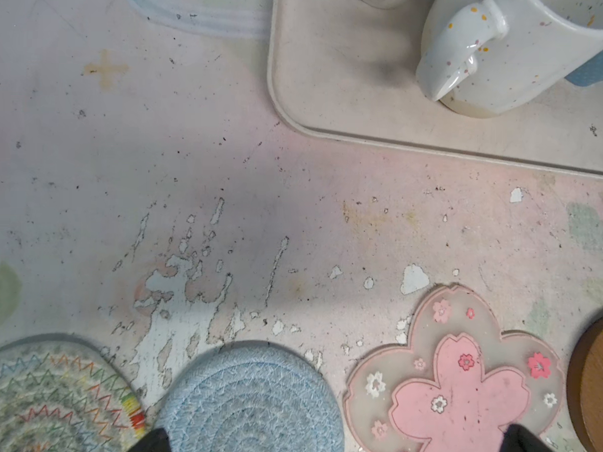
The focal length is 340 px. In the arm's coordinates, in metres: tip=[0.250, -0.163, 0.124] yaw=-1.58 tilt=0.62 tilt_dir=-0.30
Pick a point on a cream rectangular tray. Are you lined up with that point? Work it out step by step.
Cream rectangular tray: at (345, 49)
Where the gripper would land if it went straight down: (293, 357)
Offset right in the image ≈ 0.032 m
Offset up in the image ≈ 0.193 m
Image right, in the arm's axes = (cos(yaw), sin(yaw)) = (cos(-1.58), sin(-1.58)) = (-0.009, -1.000)
Image up, in the arm's axes = (-sin(yaw), cos(yaw)) = (1.000, -0.009)
Move = offset right × image right + offset up × image up = 0.032 × (-0.009, -1.000) + 0.193 × (1.000, -0.009) = (0.193, -0.034) m
Goal = tip + move = (0.250, -0.163) + (0.193, -0.034) = (0.443, -0.197) m
Distance to move = √(0.193² + (-0.034)²) = 0.196 m
Lined up (within 0.02 m)? 0.196 ≥ 0.02, so no
